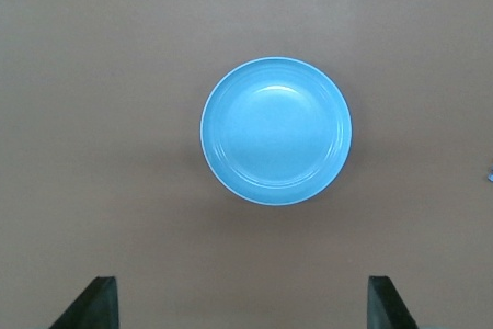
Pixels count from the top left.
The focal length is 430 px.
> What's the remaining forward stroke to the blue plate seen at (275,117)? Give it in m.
Approx. 0.415m.
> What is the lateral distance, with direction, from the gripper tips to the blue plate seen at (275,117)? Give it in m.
Right 0.016m.
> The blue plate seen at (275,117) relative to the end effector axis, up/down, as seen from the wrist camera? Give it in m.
Up 0.036m.
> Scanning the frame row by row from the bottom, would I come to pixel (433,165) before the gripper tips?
No.
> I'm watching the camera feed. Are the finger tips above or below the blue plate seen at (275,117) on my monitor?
Below.
